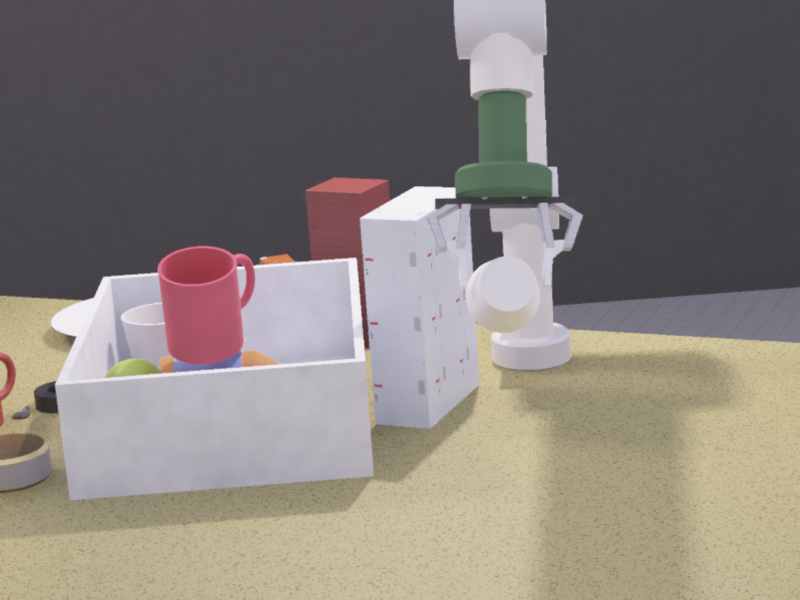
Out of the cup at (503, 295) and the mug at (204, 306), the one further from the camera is the mug.
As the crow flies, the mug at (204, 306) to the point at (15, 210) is 2.92 m.
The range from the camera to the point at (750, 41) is 4.56 m.
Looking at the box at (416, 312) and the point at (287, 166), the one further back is the point at (287, 166).
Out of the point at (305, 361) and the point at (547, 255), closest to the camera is the point at (547, 255).
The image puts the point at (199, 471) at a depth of 1.72 m.
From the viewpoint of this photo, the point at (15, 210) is 4.61 m away.
